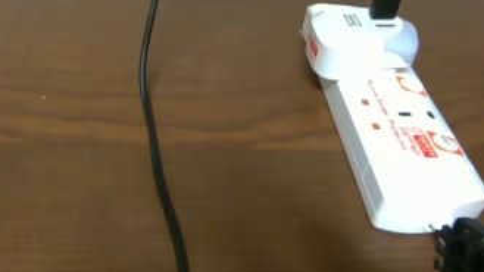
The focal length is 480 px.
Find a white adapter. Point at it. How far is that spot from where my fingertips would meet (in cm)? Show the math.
Where the fingertips would meet: pixel (193, 269), depth ≈ 9.5 cm
White adapter: pixel (422, 190), depth ≈ 25.2 cm
Ahead = object depth − fingertip depth = 25.2 − 9.5 = 15.7 cm
Right of the fingertips ≈ 12.1 cm
Down from the fingertips ≈ 1.6 cm
Straight-line distance = √(ahead² + right² + down²) = √(15.7² + 12.1² + 1.6²) = 19.9 cm
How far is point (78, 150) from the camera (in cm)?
30.1
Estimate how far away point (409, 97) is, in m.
0.309
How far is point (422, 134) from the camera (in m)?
0.283
